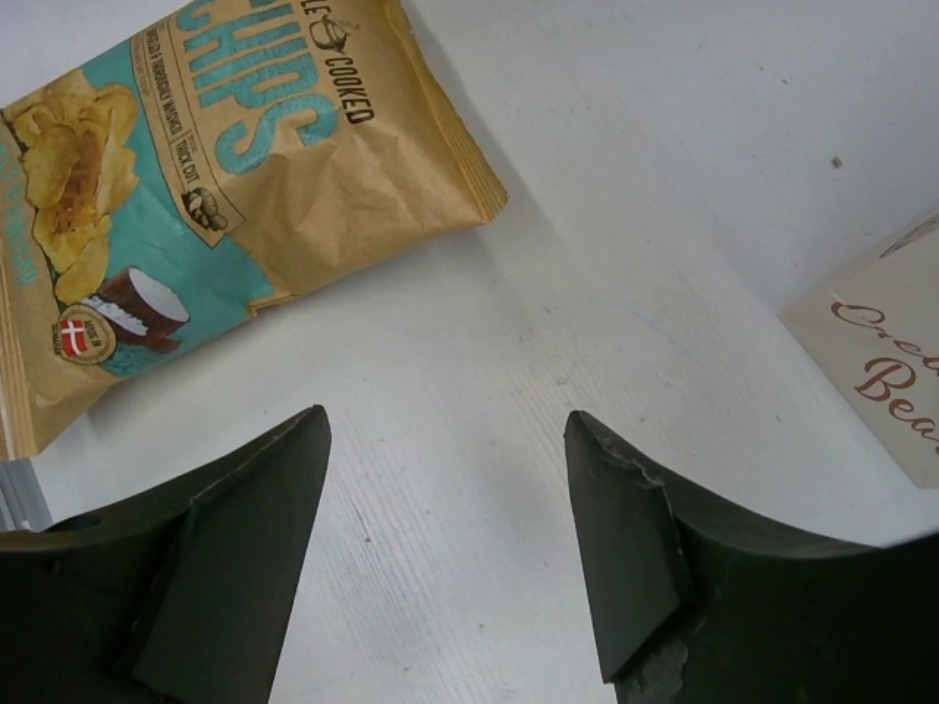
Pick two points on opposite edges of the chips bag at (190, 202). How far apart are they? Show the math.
Actual size ≈ 14.1 cm
Endpoints: (112, 51), (249, 317)
Size in pixels = √((249 − 112)² + (317 − 51)²) = 299 px
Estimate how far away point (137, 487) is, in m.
0.317
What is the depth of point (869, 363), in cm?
26.4
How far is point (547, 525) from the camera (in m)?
0.297
